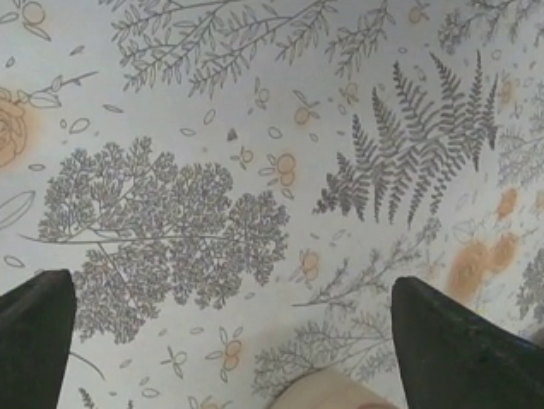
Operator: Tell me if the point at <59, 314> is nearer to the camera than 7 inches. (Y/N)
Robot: Y
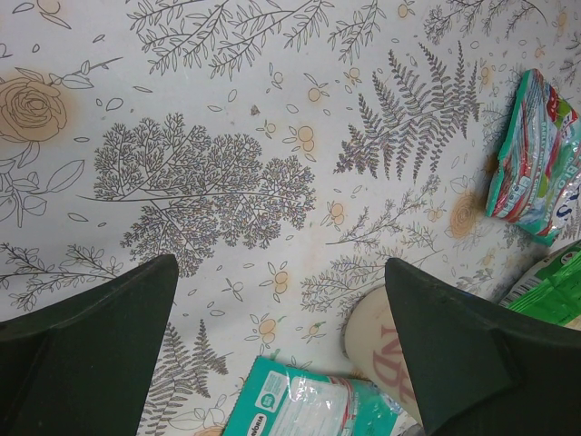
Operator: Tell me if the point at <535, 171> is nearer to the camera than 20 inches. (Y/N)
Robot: Y
